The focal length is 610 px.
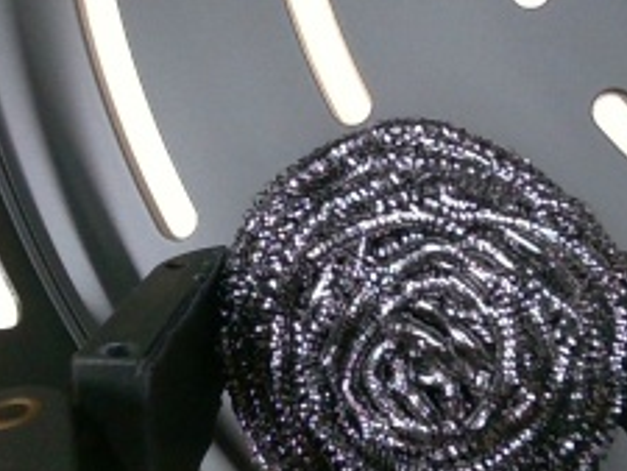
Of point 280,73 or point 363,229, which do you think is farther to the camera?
point 280,73

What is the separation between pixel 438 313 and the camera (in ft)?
0.24

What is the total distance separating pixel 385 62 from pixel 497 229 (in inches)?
2.16

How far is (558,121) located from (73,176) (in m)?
0.09

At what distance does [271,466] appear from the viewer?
0.266ft

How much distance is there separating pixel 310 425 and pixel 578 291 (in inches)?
1.46

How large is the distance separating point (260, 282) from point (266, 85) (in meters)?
0.05

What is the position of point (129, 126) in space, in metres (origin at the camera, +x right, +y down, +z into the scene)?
(-0.036, -0.021, 0.122)

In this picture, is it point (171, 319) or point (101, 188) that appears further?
point (101, 188)

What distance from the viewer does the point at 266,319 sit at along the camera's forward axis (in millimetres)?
77

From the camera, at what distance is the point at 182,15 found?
0.12m

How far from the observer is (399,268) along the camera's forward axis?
0.240 ft

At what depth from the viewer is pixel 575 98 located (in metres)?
0.11

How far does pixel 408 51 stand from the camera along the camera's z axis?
0.376ft

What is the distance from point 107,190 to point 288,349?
64mm

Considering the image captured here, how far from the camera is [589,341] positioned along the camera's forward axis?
2.86 inches

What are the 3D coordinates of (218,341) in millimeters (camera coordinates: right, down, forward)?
(-13, 15, 84)

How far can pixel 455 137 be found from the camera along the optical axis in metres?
0.08

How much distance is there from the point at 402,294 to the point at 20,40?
97 mm

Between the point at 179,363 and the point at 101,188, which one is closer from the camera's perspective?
the point at 179,363

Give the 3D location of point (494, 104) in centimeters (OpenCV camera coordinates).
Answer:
(3.4, -2.5, 11.2)
